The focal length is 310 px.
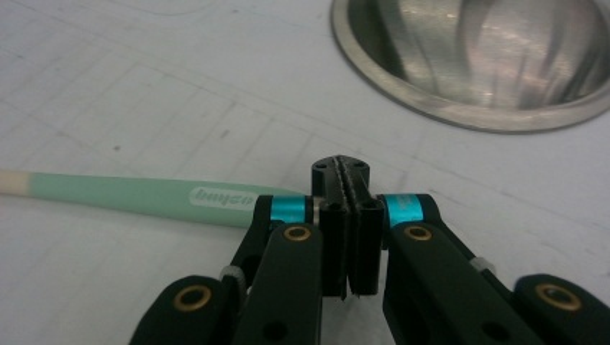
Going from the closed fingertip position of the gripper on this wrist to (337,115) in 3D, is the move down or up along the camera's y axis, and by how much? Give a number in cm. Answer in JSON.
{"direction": "up", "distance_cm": 3.1}

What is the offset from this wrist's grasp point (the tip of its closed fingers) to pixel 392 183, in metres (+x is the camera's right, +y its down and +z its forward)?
(0.024, -0.002, 0.006)

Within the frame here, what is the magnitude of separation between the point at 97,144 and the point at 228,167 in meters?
0.06

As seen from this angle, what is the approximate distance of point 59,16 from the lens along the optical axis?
17.6cm

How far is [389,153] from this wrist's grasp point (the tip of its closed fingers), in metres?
0.03

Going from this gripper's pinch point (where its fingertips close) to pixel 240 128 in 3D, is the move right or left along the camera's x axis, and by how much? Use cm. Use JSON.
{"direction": "left", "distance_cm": 3.6}

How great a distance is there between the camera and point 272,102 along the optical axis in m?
0.14

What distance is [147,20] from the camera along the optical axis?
0.17 metres

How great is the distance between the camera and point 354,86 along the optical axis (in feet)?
0.47

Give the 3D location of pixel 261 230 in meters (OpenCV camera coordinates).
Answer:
(-0.010, 0.014, 0.074)

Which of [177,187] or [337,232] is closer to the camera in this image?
[337,232]

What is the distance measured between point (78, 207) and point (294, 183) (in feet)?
0.27

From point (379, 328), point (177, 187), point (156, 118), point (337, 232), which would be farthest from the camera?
point (156, 118)

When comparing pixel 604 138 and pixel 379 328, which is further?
pixel 604 138

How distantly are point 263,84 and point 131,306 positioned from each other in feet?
0.34

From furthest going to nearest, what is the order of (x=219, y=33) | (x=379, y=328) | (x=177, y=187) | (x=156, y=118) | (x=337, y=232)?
(x=219, y=33)
(x=156, y=118)
(x=177, y=187)
(x=379, y=328)
(x=337, y=232)

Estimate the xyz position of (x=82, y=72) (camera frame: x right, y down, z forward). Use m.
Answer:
(-0.109, -0.049, 0.153)

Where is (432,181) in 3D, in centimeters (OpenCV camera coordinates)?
(4.8, 0.4, 11.8)

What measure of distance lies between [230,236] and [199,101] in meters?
0.07

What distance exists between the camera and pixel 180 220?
0.11 metres

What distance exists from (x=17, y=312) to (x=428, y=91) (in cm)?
17.0

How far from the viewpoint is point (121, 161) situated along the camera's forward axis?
126mm

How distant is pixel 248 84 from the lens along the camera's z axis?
0.15 m

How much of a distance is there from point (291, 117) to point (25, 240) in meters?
0.11

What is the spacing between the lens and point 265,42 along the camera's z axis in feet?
0.53

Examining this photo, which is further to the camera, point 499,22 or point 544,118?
point 499,22

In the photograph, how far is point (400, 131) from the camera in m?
0.13
